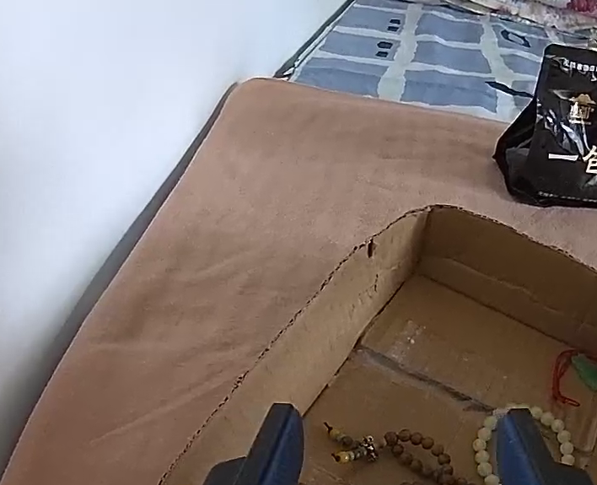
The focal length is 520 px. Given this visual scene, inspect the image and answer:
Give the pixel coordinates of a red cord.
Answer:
(558, 373)

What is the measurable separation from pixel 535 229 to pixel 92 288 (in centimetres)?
35.9

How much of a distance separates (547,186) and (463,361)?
8.64 inches

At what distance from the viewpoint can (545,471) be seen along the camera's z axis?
0.080 meters

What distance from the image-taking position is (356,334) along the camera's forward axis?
0.996 feet

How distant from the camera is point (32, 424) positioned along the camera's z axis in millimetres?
261

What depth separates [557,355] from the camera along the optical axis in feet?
0.952

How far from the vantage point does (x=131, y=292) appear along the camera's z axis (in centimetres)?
34.5

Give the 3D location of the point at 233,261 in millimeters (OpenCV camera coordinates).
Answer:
(-47, 13, 372)

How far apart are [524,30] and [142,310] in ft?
3.154

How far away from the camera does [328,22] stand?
921 millimetres

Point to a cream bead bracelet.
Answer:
(483, 448)

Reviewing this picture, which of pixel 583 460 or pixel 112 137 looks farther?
pixel 112 137

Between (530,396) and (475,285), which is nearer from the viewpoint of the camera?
(530,396)

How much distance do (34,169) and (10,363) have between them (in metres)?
0.118

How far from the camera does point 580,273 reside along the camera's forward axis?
0.278 meters

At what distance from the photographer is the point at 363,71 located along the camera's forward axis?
0.689m

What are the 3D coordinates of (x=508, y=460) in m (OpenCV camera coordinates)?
(0.042, 0.045, 0.093)

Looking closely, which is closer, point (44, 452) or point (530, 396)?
point (44, 452)
